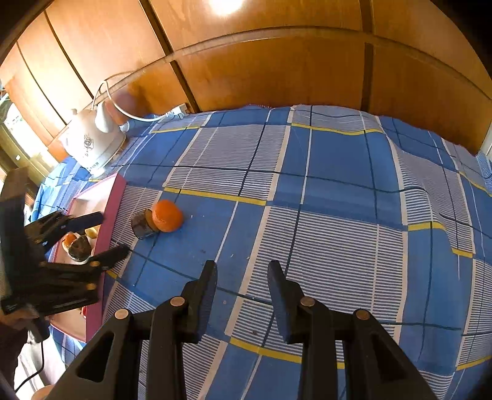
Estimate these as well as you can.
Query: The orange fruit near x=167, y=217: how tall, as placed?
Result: As it sits, the orange fruit near x=167, y=217 is 0.034 m tall.
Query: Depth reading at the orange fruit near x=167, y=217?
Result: In this image, the depth of the orange fruit near x=167, y=217 is roughly 0.217 m.
